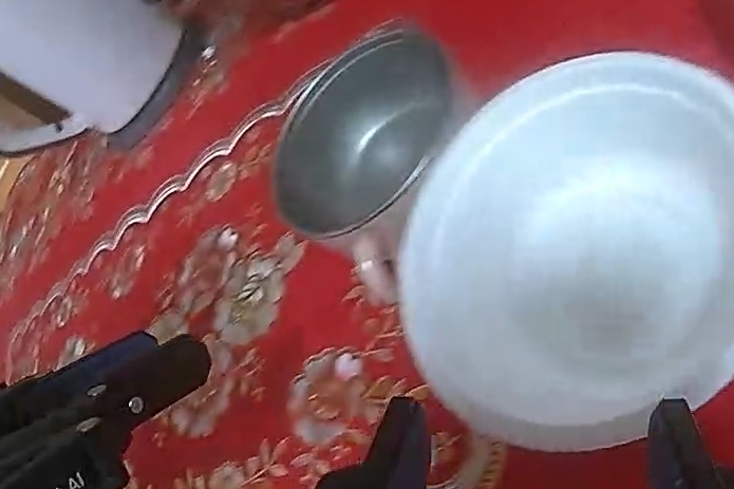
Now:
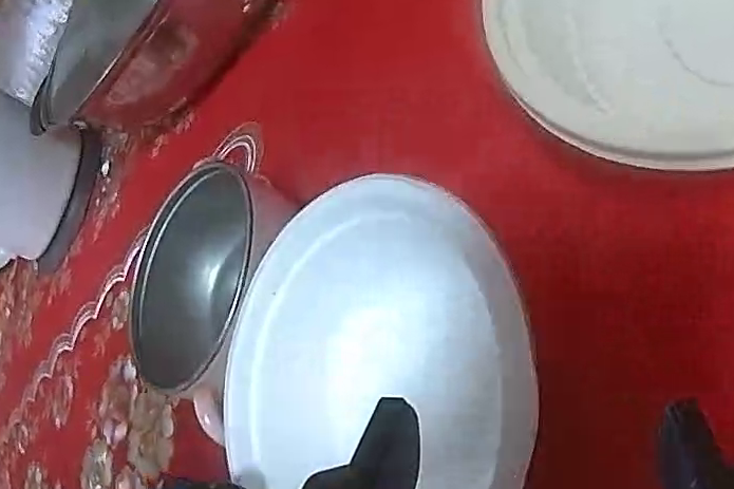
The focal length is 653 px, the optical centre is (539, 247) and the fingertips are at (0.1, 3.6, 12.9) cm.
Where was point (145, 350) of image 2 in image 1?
[292, 198]
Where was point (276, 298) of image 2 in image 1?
[480, 152]
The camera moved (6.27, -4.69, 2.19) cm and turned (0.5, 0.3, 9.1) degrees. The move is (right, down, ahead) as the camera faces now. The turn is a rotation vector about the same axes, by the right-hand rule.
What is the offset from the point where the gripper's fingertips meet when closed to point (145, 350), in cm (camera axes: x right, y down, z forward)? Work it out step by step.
In image 1: (292, 198)
Lens distortion: too large to triangulate
Depth by eye: about 25.3 cm
Right of the camera: about -17.8 cm
Down from the camera: about 4.6 cm
From the fingertips = (right, down, depth) - fingertips = (-17.8, 4.6, 25.3) - (0.1, 3.6, 12.9) = (-17.9, 1.0, 12.4) cm
Between the fingers? no
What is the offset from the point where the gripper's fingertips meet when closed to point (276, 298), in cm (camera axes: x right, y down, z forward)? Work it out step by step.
In image 1: (480, 152)
Lens distortion: too large to triangulate
Depth by eye: about 21.2 cm
Right of the camera: about -9.1 cm
Down from the camera: about 1.7 cm
From the fingertips = (right, down, depth) - fingertips = (-9.1, 1.7, 21.2) - (0.1, 3.6, 12.9) = (-9.2, -1.9, 8.3) cm
Between the fingers? no
